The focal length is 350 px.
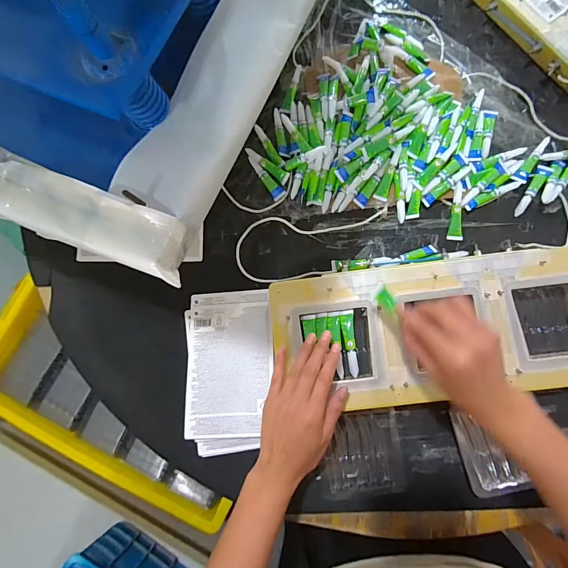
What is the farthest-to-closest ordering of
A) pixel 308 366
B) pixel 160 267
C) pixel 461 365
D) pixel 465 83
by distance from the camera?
1. pixel 465 83
2. pixel 308 366
3. pixel 160 267
4. pixel 461 365

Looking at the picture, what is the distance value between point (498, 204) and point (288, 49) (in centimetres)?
35.9

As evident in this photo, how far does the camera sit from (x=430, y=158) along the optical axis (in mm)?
465

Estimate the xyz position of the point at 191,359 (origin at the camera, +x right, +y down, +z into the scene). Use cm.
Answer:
(-12.4, 9.9, 48.2)

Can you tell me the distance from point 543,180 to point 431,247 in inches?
7.29

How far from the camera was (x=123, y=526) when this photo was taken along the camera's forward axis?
2.105 ft

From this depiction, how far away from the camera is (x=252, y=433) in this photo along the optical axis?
1.485 ft

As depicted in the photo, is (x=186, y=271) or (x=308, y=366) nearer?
(x=308, y=366)

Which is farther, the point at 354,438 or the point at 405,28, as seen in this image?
the point at 405,28

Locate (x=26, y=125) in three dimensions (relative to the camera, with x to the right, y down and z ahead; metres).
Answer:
(-0.280, -0.174, 0.384)

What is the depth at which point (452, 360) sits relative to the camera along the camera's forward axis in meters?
0.31

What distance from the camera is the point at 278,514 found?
14.95 inches

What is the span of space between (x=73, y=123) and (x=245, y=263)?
0.26 metres

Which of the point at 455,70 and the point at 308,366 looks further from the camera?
the point at 455,70

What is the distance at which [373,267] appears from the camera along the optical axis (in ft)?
1.52

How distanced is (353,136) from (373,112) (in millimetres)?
44

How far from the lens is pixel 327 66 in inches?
20.34

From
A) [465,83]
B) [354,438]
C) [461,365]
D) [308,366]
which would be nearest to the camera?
[461,365]

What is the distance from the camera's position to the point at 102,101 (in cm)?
29.6

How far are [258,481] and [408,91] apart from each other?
54.8cm

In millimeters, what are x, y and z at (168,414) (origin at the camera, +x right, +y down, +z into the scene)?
(-155, 175, 493)

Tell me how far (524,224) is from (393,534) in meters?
0.45

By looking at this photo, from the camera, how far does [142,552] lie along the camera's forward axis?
2.024ft
